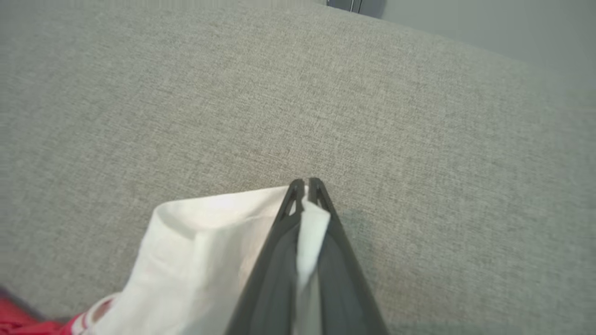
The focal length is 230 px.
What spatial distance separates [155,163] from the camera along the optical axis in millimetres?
125

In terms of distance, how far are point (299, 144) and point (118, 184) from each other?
0.329ft

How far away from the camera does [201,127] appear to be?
5.27 inches

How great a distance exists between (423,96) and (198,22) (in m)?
0.172

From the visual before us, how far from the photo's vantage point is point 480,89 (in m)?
0.157

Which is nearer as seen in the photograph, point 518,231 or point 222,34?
point 518,231

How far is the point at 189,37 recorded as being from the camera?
16.1 centimetres

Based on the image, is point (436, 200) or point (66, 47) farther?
point (66, 47)

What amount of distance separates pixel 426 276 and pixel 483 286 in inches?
1.20

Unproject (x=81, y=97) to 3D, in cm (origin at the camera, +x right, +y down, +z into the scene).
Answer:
(-13.5, -4.3, 13.8)

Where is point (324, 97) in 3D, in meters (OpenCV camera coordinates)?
(0.018, -0.044, 0.147)

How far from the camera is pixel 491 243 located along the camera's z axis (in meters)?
0.118

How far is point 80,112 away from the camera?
0.440 ft

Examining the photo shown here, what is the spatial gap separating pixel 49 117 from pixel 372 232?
20.2 cm

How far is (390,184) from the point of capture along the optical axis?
12.7 cm

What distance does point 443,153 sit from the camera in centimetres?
13.5

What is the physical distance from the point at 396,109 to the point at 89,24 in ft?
0.760

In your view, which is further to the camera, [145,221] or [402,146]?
[402,146]

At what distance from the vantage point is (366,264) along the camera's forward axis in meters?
0.113

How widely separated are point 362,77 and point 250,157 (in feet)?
0.309

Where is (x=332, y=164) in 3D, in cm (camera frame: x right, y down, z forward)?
(2.0, -0.1, 12.9)
